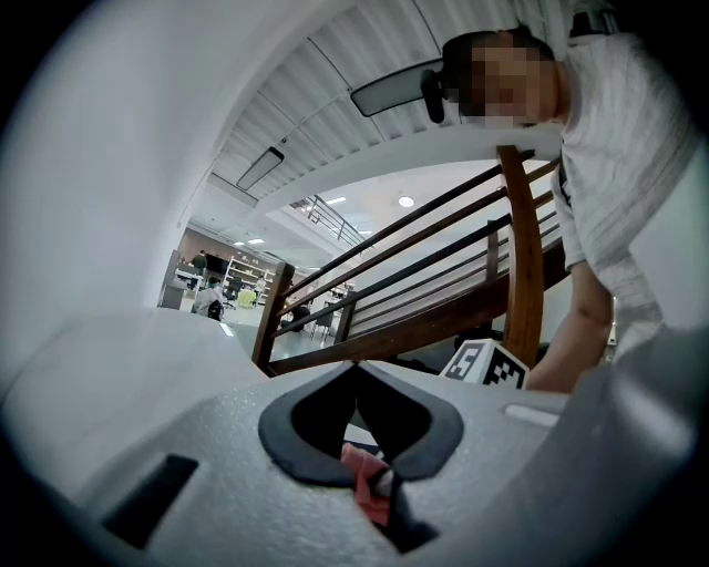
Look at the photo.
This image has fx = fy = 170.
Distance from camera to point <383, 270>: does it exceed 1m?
yes
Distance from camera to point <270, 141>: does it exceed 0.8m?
yes
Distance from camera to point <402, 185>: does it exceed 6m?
no
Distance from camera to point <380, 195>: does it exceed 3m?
yes
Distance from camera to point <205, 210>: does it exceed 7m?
no
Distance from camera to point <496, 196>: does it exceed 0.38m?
yes
